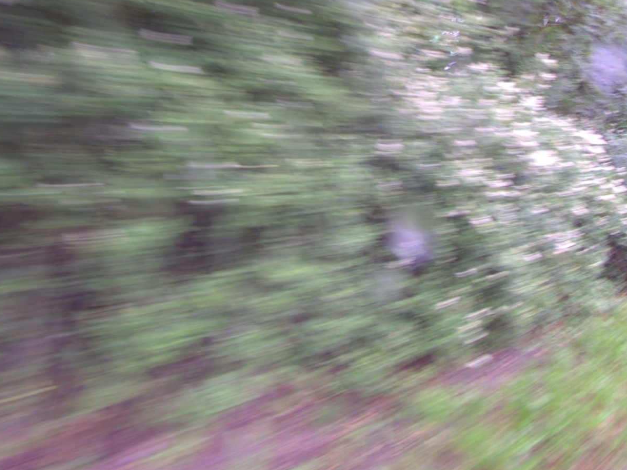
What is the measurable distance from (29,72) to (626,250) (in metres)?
6.69

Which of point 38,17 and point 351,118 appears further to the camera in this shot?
point 351,118

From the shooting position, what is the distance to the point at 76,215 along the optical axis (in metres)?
2.19

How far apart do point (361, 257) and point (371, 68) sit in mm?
1264

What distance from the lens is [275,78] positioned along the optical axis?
2.53m

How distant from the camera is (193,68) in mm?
2527

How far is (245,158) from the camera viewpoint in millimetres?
2384

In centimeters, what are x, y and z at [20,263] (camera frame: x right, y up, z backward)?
(-115, -10, -214)

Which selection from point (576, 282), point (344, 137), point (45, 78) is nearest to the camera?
point (45, 78)

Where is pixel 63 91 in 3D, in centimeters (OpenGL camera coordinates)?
(-104, 58, -221)

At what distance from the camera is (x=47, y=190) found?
2.15 meters

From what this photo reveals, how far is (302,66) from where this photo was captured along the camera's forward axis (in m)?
2.78

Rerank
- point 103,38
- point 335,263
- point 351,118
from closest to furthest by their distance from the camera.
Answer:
point 103,38, point 351,118, point 335,263

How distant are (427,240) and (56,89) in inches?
95.3

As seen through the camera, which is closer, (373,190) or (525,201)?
(373,190)

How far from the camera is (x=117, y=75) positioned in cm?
212

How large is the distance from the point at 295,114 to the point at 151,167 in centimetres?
88

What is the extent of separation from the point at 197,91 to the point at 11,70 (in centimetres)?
80

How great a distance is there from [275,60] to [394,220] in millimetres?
1575

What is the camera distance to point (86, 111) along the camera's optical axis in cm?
215

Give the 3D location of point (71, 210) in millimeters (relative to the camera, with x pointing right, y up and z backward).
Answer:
(-941, 93, -2093)

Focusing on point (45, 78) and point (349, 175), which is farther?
point (349, 175)

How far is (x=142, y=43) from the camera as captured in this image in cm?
253
